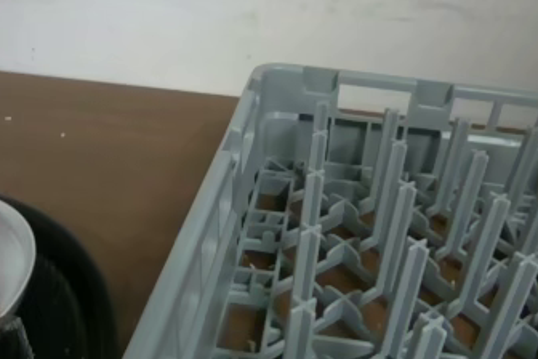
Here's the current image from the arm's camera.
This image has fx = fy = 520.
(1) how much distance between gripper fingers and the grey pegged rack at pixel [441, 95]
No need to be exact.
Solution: approximately 38cm
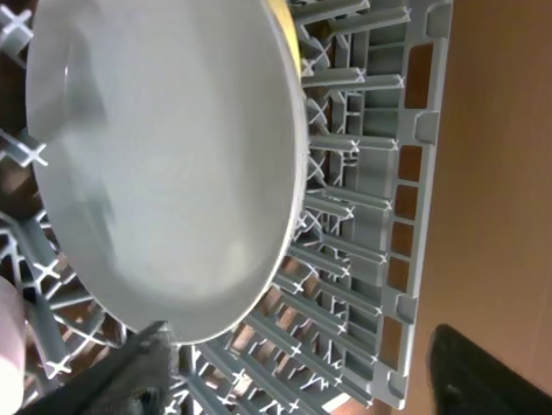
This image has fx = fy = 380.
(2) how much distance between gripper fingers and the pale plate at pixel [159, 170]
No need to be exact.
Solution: approximately 13cm
